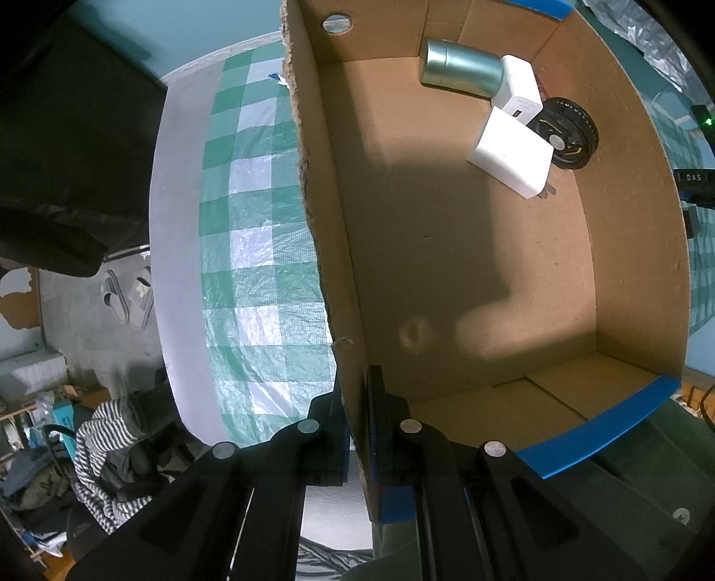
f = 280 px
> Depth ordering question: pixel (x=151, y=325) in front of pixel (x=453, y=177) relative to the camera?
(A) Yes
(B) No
(B) No
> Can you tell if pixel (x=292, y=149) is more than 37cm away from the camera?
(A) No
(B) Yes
(A) No
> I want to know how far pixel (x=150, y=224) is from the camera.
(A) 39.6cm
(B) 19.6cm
(B) 19.6cm
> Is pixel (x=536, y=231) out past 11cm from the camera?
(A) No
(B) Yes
(B) Yes
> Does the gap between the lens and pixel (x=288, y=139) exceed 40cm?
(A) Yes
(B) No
(B) No
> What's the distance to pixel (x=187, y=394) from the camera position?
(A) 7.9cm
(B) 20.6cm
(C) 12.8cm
(B) 20.6cm
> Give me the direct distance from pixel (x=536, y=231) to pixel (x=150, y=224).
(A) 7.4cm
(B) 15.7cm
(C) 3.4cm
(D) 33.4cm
(D) 33.4cm
